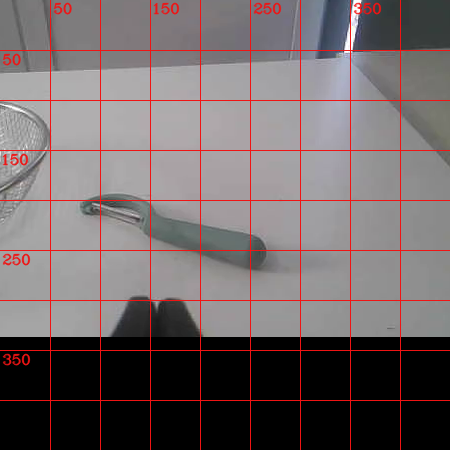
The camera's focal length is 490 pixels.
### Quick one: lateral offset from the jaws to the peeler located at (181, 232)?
2.4 cm to the right

